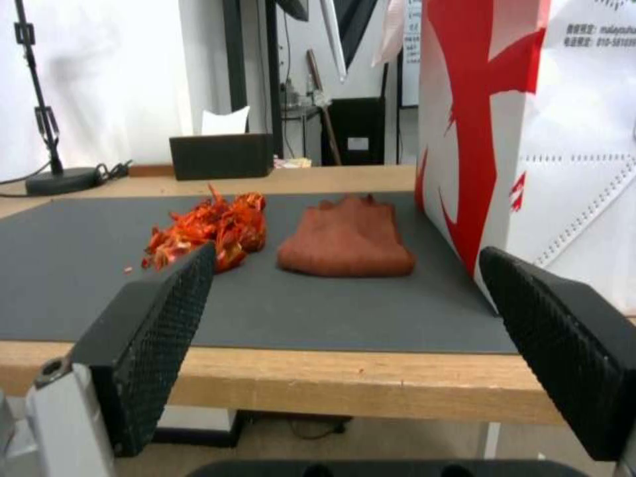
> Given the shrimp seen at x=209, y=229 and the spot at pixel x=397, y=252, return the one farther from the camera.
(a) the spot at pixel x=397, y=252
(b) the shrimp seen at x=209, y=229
b
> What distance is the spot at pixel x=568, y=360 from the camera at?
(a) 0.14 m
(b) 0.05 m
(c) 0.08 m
c
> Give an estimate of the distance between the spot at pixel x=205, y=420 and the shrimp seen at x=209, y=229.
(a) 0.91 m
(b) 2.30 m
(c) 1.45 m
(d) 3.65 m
a
